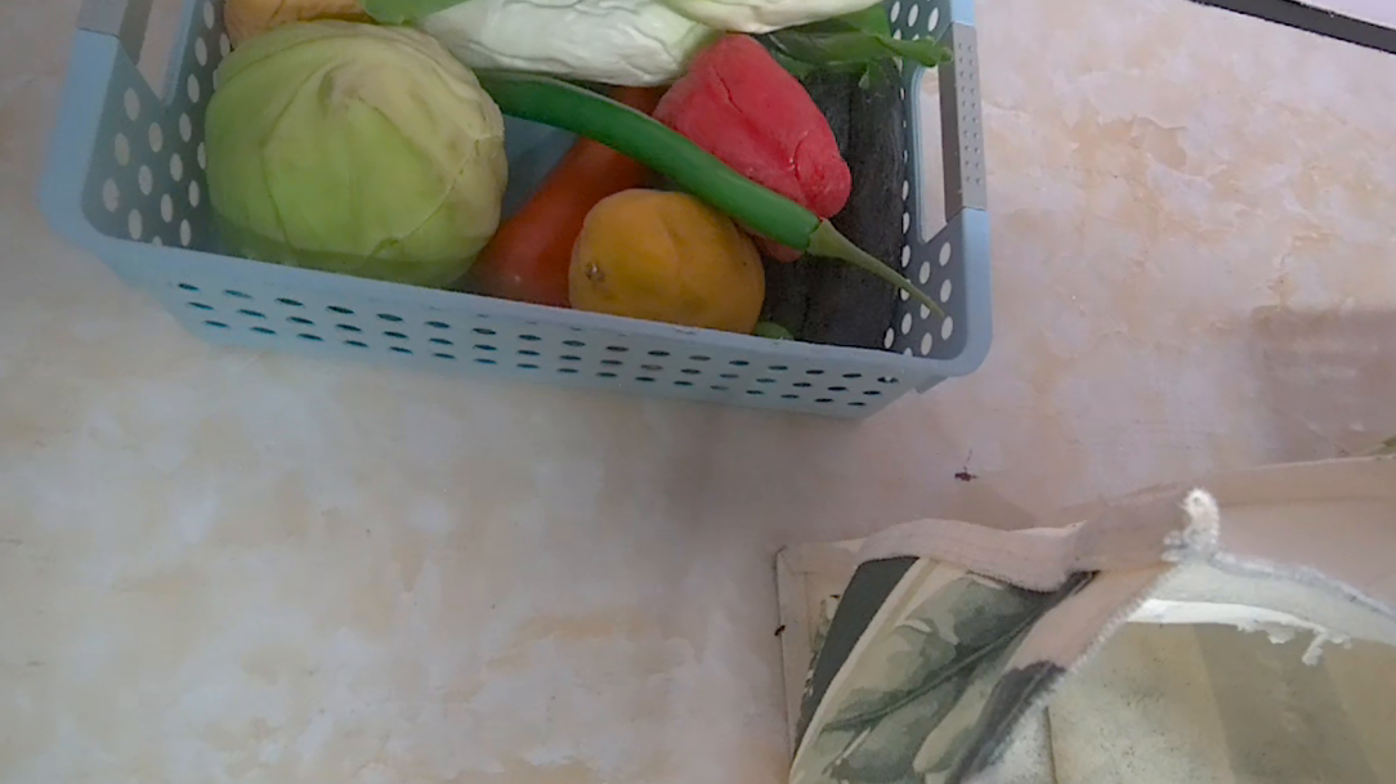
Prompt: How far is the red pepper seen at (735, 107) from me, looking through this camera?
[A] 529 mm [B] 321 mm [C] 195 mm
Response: [B] 321 mm

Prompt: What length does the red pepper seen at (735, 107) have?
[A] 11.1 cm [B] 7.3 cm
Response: [B] 7.3 cm

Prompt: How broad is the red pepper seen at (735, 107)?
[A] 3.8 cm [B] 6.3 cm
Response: [A] 3.8 cm

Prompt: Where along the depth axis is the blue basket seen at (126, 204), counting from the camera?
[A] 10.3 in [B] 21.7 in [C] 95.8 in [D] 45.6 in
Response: [A] 10.3 in

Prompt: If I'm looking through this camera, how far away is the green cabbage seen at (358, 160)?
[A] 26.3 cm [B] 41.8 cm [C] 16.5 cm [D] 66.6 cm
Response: [A] 26.3 cm

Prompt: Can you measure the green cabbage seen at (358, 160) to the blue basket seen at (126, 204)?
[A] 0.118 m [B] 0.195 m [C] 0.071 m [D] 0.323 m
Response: [C] 0.071 m

